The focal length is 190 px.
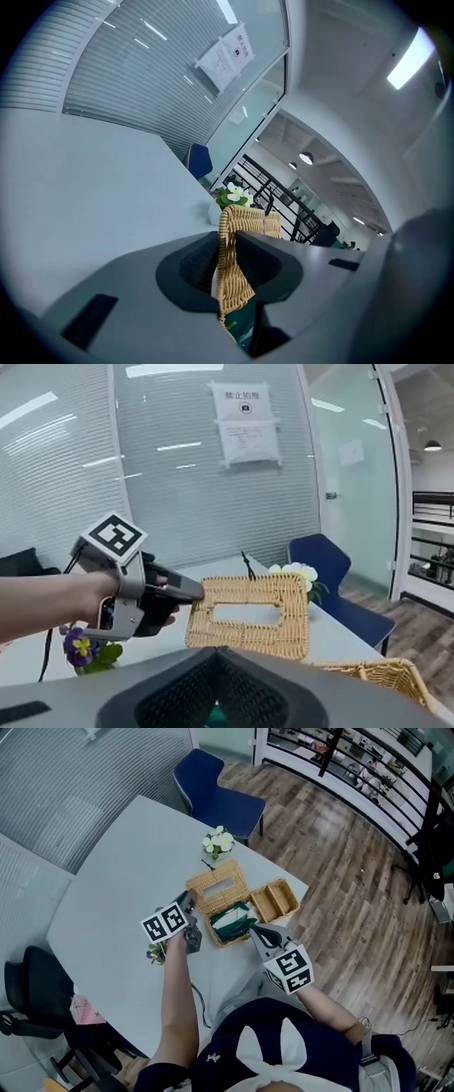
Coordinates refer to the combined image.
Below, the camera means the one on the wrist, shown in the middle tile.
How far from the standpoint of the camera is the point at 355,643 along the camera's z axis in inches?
12.49

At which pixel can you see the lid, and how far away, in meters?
(250, 612), 0.499 meters

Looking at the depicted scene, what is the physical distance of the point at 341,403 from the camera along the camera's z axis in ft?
4.873

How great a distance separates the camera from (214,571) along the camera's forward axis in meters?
0.860

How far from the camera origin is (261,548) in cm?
107.9

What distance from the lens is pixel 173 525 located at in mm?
953

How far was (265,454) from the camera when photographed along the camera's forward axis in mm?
980

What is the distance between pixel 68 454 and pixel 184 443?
61.9 cm

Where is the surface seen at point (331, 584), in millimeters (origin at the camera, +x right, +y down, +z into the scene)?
(600, 213, 1001)

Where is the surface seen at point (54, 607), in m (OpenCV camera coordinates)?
(-0.199, 0.069, 0.164)

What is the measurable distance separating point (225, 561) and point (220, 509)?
0.272 m

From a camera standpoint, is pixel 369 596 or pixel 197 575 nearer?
pixel 197 575

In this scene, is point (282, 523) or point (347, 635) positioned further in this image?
point (282, 523)

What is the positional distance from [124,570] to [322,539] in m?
1.063

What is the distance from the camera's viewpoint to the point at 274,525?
1073 millimetres

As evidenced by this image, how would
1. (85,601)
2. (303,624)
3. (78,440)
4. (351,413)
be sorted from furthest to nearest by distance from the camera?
(351,413)
(78,440)
(303,624)
(85,601)

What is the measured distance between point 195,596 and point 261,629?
0.352 feet

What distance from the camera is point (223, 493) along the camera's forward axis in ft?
3.222
